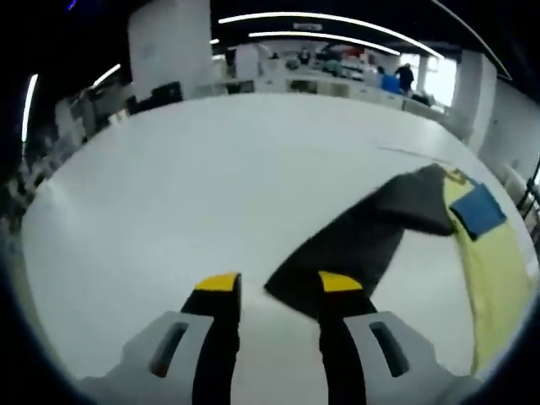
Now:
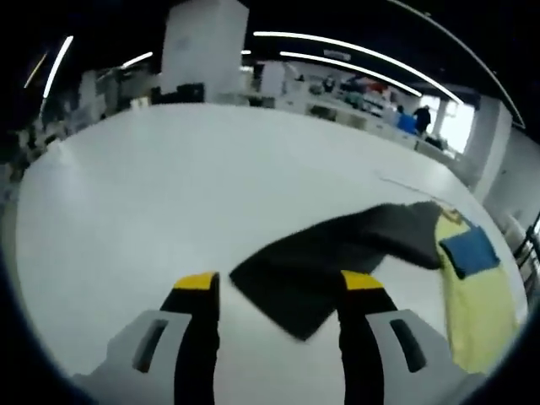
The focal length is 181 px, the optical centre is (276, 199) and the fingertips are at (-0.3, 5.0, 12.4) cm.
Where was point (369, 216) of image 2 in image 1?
[381, 192]
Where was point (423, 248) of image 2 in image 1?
[436, 216]
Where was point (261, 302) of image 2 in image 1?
[295, 303]
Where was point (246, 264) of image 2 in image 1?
[279, 270]
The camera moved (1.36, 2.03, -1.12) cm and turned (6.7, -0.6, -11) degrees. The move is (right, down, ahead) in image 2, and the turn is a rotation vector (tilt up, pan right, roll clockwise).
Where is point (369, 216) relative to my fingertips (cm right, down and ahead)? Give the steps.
Same point in image 1: (381, 192)
Lens distortion: noticeable, but triangulation still works here
With the camera's turn undone = (381, 192) rotated by (-6.7, 0.6, 11) degrees = (382, 234)
Shift in y = 234 − 216 = 18 px
Pixels from centre = 234 − 199 = 35 px
Depth = (focal length × move down − pixels from centre × move ahead) ÷ shift = (181 × 2.03 − 35 × (-1.12)) ÷ 18 = (367.43 − (-39.2)) ÷ 18 = 406.63 ÷ 18 = 22.6 cm
Right of the camera ≈ 12.8 cm
Down from the camera ≈ 2.3 cm
From the fingertips = (right, down, depth) − fingertips = (12.8, 2.3, 22.6) − (-0.3, 5.0, 12.4) = (13.1, -2.7, 10.2) cm
If I closed now, would that point be between the fingertips? no
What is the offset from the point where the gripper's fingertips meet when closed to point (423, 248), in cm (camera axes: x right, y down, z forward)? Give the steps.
Same point in image 1: (436, 216)
Lens distortion: noticeable, but triangulation still works here
With the camera's turn undone = (436, 216) rotated by (-6.7, 0.6, 11) degrees = (436, 270)
Shift in y = 270 − 248 = 22 px
Pixels from centre = 270 − 199 = 71 px
Depth = (focal length × move down − pixels from centre × move ahead) ÷ shift = (181 × 2.03 − 71 × (-1.12)) ÷ 22 = (367.43 − (-79.52)) ÷ 22 = 446.95 ÷ 22 = 20.3 cm
Right of the camera ≈ 22.9 cm
Down from the camera ≈ 7.6 cm
From the fingertips = (right, down, depth) − fingertips = (22.9, 7.6, 20.3) − (-0.3, 5.0, 12.4) = (23.2, 2.6, 7.9) cm
If I closed now, would that point be between the fingertips? no
